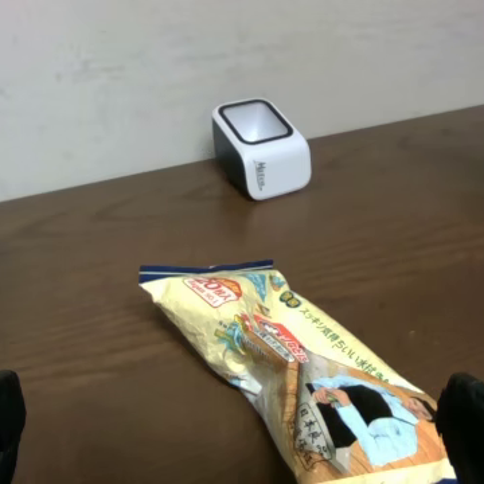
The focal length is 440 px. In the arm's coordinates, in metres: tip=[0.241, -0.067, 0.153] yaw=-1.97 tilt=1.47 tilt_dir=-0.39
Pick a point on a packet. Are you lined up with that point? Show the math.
Packet: at (348, 416)
Where the gripper would land if lowered vertically: below the image
Error right in the image ≈ 0.052 m
Error up in the image ≈ 0.067 m
Image right, in the arm's axes = (cos(yaw), sin(yaw)) = (cos(-1.97), sin(-1.97)) = (-0.389, -0.921)
Image up, in the arm's axes = (-sin(yaw), cos(yaw)) = (0.921, -0.389)
Move = error right * image right + error up * image up = 0.052 * (-0.389, -0.921) + 0.067 * (0.921, -0.389) = (0.041, -0.074) m
Goal = tip + move = (0.241, -0.067) + (0.041, -0.074) = (0.282, -0.141) m
Length of the move = sqrt(0.041^2 + (-0.074)^2) = 0.085 m
Lined up (within 0.02 m)? 0.085 >= 0.02, so no
